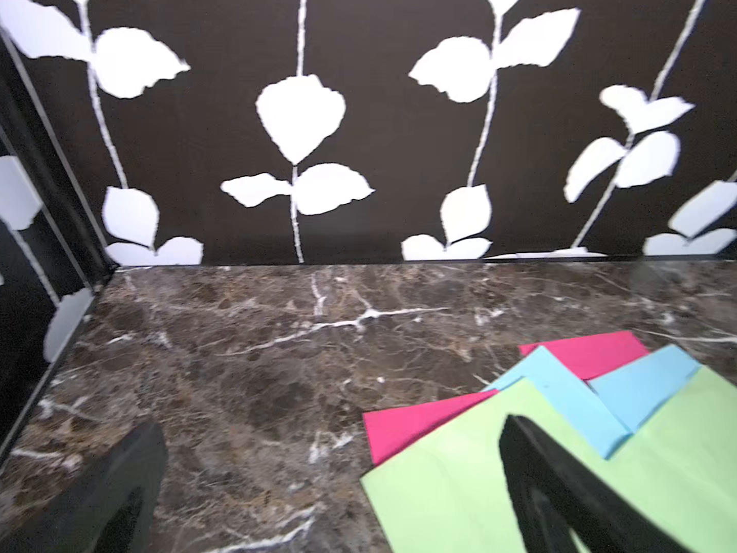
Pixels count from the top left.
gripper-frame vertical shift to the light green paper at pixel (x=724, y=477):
down 23.3 cm
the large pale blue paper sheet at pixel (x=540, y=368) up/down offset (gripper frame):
down 21.0 cm
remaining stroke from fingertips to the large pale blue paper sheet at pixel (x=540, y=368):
22.0 cm
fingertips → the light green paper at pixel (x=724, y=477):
44.4 cm
